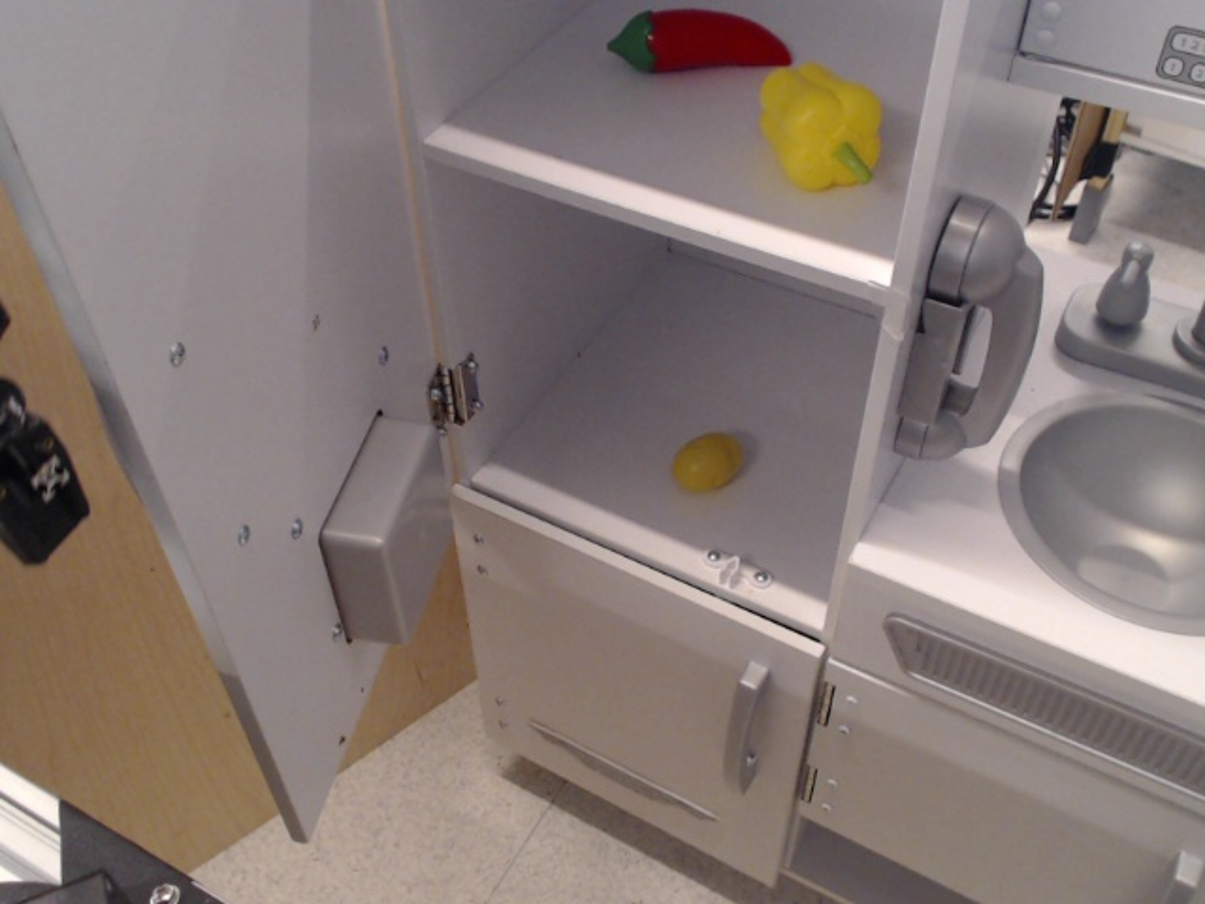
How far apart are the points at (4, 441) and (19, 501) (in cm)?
3.0
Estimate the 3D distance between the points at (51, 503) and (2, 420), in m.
0.051
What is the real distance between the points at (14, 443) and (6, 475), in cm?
1.4
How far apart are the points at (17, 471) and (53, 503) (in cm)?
3.5
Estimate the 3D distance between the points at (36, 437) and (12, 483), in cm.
1.5
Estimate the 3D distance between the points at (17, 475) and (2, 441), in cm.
1.7
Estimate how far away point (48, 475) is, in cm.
34.1
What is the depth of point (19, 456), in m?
0.332
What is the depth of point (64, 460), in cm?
35.6
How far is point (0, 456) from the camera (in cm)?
33.4
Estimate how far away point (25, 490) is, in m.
0.339
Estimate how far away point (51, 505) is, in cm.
36.8
